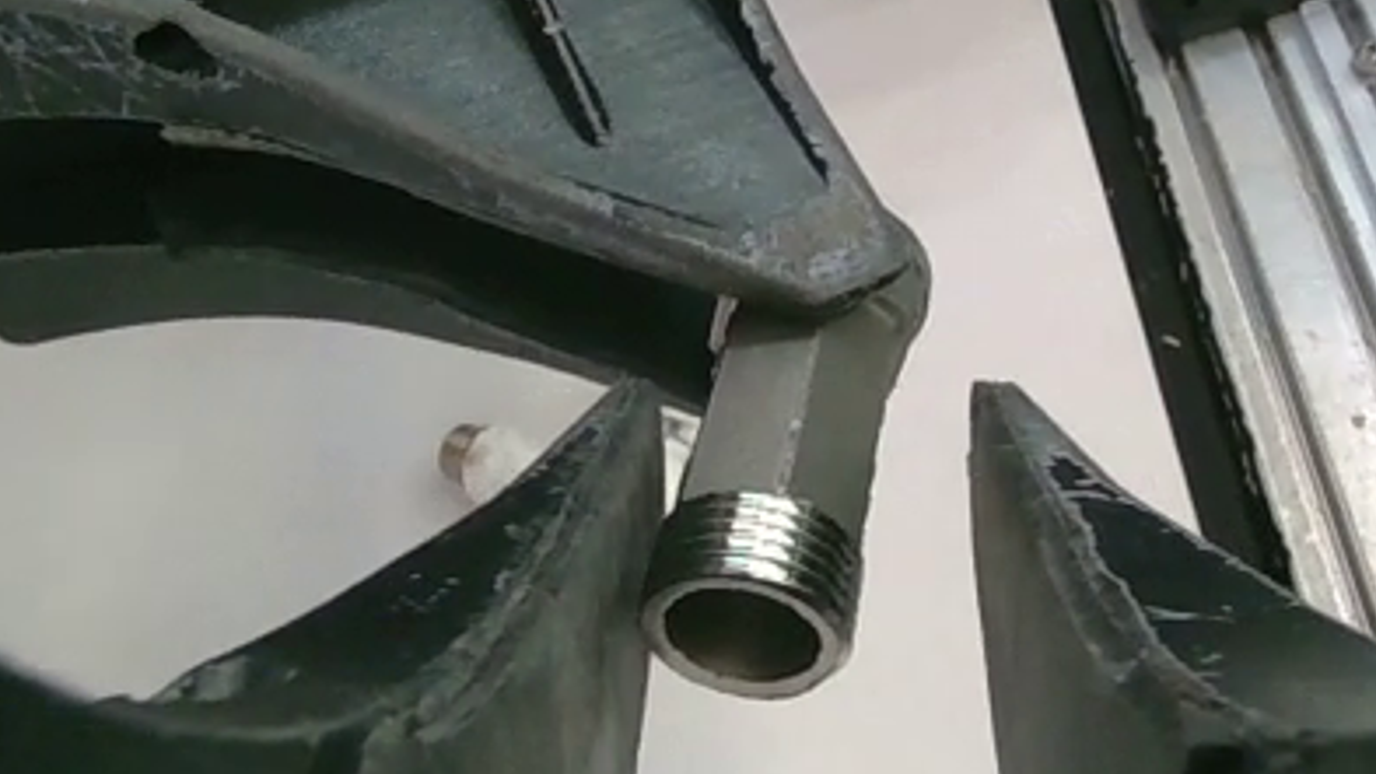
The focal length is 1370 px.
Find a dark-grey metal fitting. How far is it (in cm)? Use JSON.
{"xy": [758, 565], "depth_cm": 12.0}
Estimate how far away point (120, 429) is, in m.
0.543
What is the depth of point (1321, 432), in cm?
39.7
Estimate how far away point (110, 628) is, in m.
0.495
